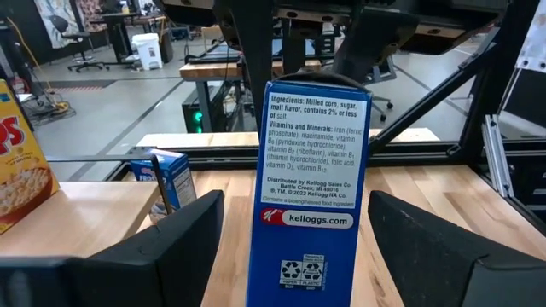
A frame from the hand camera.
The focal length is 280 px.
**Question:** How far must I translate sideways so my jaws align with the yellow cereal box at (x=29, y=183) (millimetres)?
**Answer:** 250 millimetres to the left.

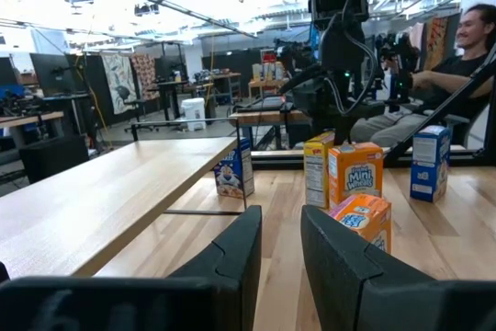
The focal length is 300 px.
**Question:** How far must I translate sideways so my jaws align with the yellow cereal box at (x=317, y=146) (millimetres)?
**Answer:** 89 millimetres to the right.

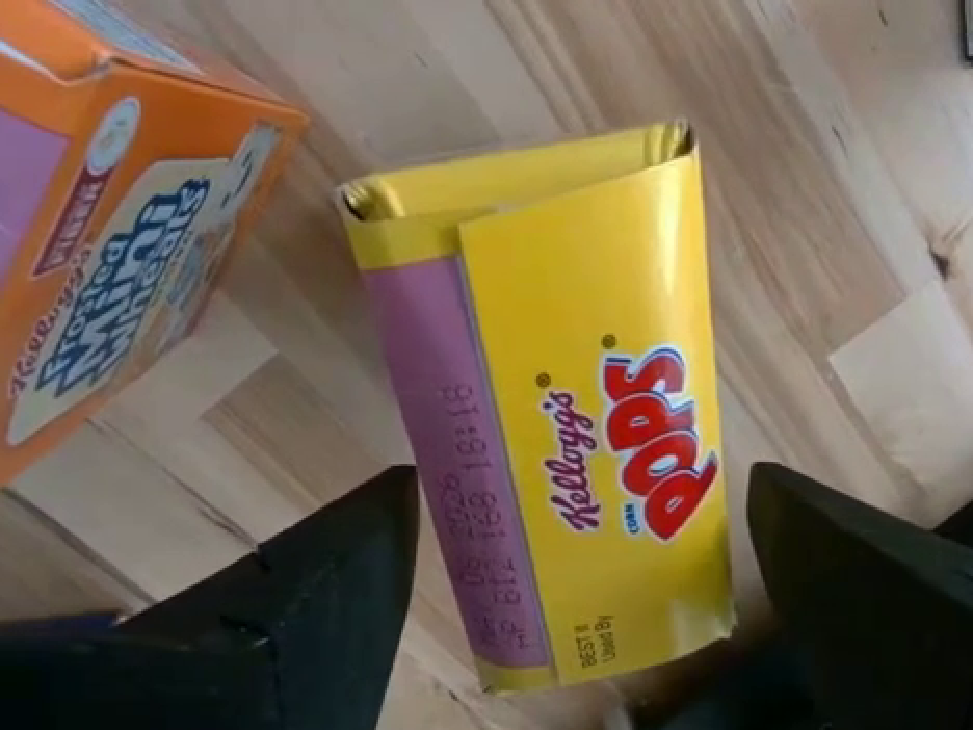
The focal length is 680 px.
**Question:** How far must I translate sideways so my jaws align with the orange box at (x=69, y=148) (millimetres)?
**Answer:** 57 millimetres to the left.

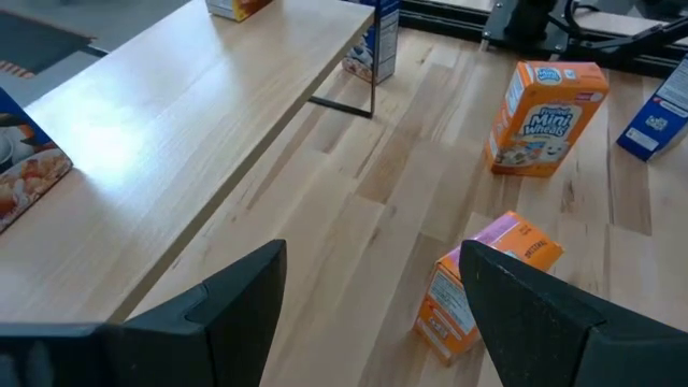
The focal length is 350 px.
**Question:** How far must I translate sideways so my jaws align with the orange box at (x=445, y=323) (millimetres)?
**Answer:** 60 millimetres to the right.

